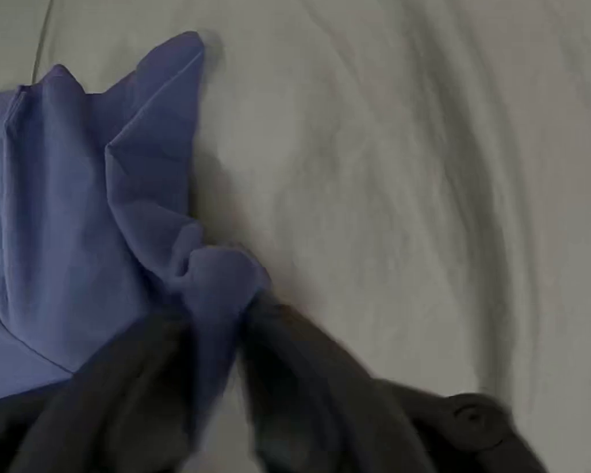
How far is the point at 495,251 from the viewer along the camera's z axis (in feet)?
0.391

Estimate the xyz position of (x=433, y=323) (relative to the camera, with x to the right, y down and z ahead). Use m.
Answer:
(0.053, 0.035, 0.120)

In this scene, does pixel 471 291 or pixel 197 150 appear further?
pixel 197 150

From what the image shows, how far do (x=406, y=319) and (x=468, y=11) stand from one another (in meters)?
0.153

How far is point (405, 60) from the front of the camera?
0.449 feet

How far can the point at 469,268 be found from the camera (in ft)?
0.395

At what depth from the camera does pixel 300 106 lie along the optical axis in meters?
0.143

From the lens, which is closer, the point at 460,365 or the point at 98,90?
the point at 460,365

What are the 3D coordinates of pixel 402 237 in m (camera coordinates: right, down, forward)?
(0.042, 0.002, 0.127)

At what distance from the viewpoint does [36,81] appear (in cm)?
19.0

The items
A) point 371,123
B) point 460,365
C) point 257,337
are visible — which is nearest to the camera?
point 257,337

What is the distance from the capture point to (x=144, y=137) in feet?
0.446

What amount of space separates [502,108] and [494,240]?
5.9cm

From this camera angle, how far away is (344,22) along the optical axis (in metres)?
0.145

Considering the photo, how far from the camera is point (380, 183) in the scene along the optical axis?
132 millimetres

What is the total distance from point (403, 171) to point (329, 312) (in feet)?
0.206

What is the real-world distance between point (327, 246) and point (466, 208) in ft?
0.192

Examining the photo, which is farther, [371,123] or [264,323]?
[371,123]

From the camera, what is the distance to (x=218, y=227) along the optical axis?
0.464ft

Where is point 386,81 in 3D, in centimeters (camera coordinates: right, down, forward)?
(4.5, -6.8, 13.7)

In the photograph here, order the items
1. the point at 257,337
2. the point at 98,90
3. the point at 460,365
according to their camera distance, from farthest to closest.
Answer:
the point at 98,90 → the point at 460,365 → the point at 257,337

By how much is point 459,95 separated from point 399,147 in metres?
0.040

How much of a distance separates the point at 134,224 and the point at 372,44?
0.459ft
